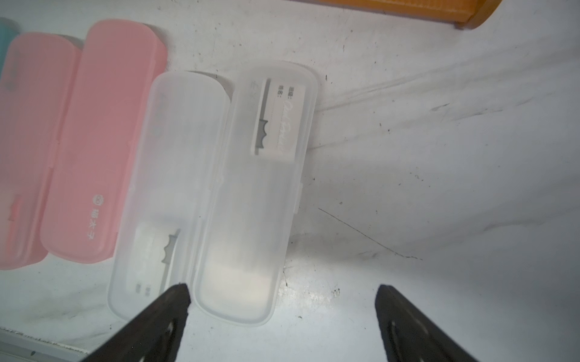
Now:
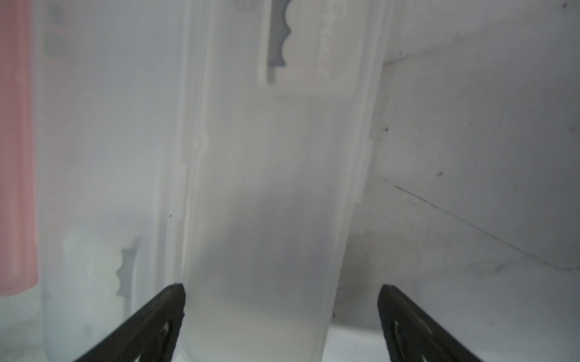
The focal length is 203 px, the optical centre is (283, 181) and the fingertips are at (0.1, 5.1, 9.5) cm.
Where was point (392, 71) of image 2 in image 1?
[315, 152]
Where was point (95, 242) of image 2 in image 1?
[154, 230]
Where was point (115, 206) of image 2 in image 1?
[169, 210]
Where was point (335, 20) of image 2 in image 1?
[285, 132]
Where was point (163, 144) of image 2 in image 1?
[199, 179]
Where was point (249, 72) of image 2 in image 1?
[246, 149]
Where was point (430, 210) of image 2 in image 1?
[336, 222]
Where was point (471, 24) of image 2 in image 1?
[350, 134]
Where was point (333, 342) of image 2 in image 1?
[285, 302]
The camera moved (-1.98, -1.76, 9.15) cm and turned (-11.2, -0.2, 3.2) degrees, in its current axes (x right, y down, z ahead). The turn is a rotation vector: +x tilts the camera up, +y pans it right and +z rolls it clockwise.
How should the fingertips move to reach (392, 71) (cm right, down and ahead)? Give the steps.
In image 1: (315, 152)
Lens distortion: small
Without the rotation = (315, 152) rotated by (11.2, 0.2, -3.2) degrees = (314, 108)
Shift in x = 314 - 392 = -78 px
Pixels from centre = 314 - 283 = 31 px
Depth = (focal length · move right - pixels from centre · move ahead) / shift = (203 · (-1.98) - 31 · 9.15) / (-78) = (-401.94 - 283.65) / (-78) = -685.59 / (-78) = 8.8 cm
Right of the camera ≈ 4.7 cm
Down from the camera ≈ -4.4 cm
From the fingertips = (right, down, depth) - fingertips = (4.7, -4.4, 8.8) - (0.1, 5.1, 9.5) = (4.6, -9.5, -0.7) cm
Between the fingers? no
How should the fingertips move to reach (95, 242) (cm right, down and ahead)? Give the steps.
In image 1: (154, 230)
Lens distortion: small
Without the rotation = (154, 230) rotated by (11.2, 0.2, -3.2) degrees = (161, 196)
Shift in x = 161 - 95 = 66 px
Pixels from centre = 161 - 283 = -122 px
Depth = (focal length · move right - pixels from centre · move ahead) / shift = (203 · (-1.98) - (-122) · 9.15) / 66 = (-401.94 - (-1116.3)) / 66 = 714.36 / 66 = 10.8 cm
Right of the camera ≈ -10.0 cm
Down from the camera ≈ 3.1 cm
From the fingertips = (right, down, depth) - fingertips = (-10.0, 3.1, 10.8) - (0.1, 5.1, 9.5) = (-10.1, -2.0, 1.3) cm
Between the fingers? no
